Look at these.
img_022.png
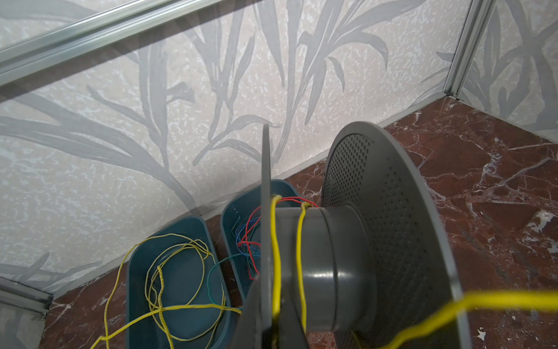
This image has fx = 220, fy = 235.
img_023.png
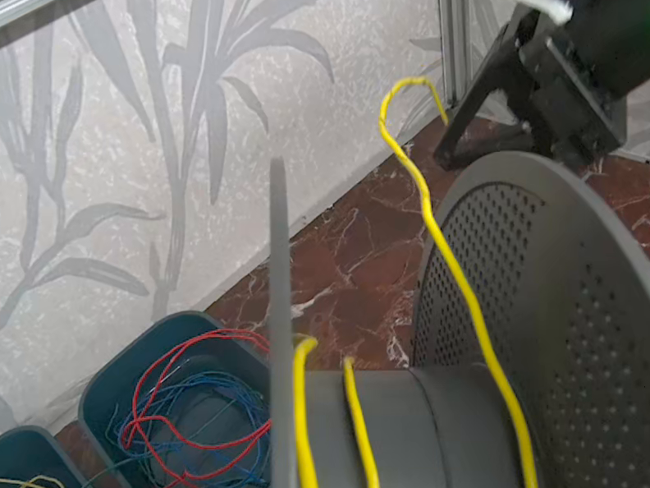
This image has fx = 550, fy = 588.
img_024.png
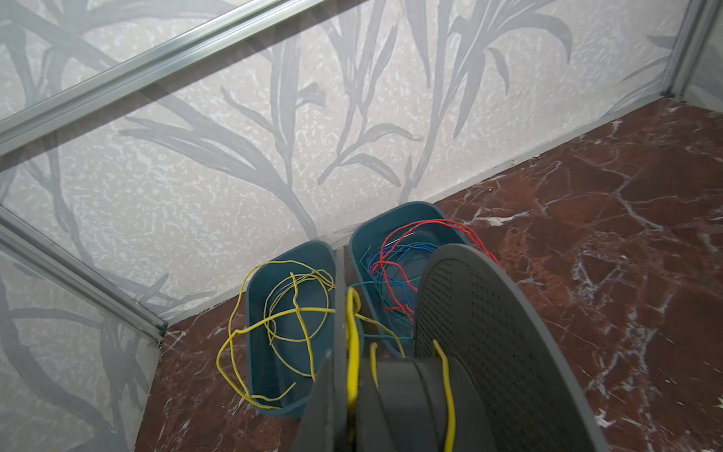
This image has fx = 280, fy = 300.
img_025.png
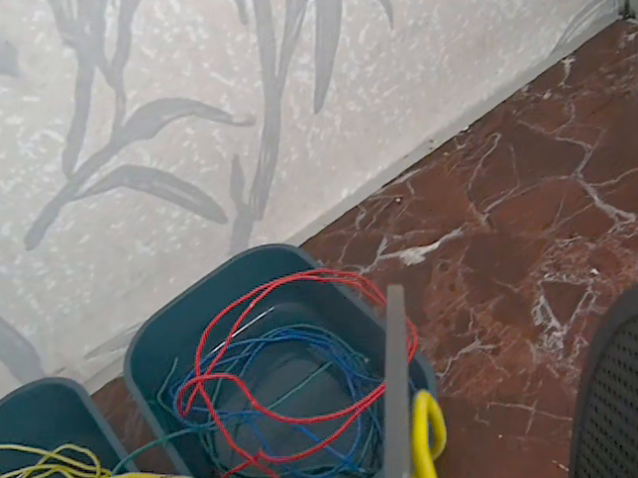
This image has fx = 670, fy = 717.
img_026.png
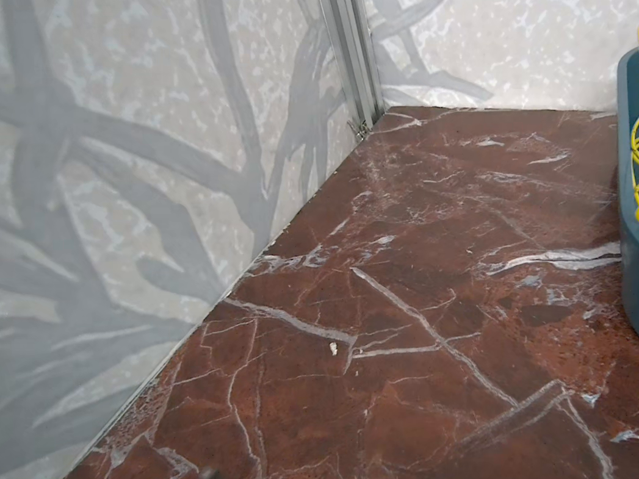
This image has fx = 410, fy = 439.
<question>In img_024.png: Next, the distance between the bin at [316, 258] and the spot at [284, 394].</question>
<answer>8.1 in</answer>
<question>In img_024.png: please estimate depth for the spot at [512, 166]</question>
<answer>22.8 in</answer>
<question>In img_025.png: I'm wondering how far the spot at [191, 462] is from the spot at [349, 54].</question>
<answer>15.3 in</answer>
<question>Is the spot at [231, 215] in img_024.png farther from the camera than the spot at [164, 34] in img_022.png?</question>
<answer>yes</answer>
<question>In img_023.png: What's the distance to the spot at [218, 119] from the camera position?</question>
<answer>26.9 in</answer>
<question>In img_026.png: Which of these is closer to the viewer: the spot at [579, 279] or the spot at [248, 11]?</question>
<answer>the spot at [579, 279]</answer>
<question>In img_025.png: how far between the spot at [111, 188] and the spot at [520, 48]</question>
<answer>19.7 in</answer>
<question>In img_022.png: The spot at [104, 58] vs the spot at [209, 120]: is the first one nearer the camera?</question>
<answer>yes</answer>
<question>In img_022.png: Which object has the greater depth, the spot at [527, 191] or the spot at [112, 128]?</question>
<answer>the spot at [527, 191]</answer>
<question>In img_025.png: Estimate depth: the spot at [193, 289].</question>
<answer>22.8 in</answer>
